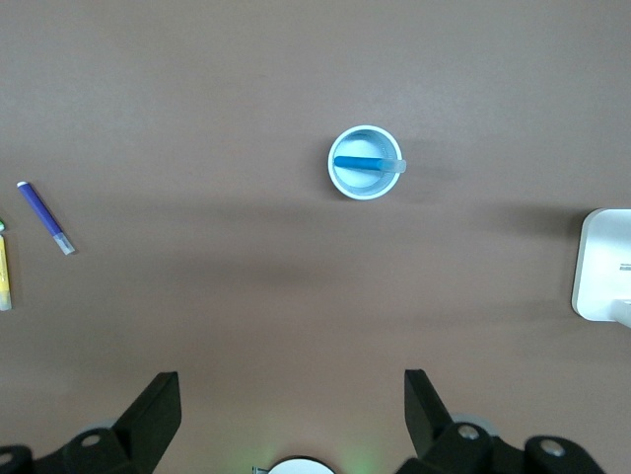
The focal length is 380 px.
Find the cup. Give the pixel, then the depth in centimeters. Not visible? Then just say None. 365,183, 56.0 centimetres
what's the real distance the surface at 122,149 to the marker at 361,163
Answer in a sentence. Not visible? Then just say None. The surface at 122,149 and the marker at 361,163 are 36.9 centimetres apart.
